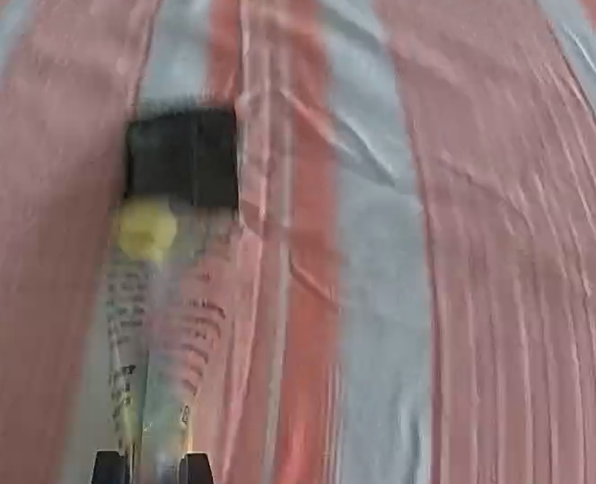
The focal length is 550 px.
* **the point at (285, 65) observed depth:** 0.23 metres.
* **distant one of the point at (426, 251), the point at (438, 450):** The point at (426, 251).
* **the point at (285, 65) ↔ the point at (591, 308) distance:** 0.15 metres.
* **sensor-to-point at (370, 259) distance:** 0.18 metres.
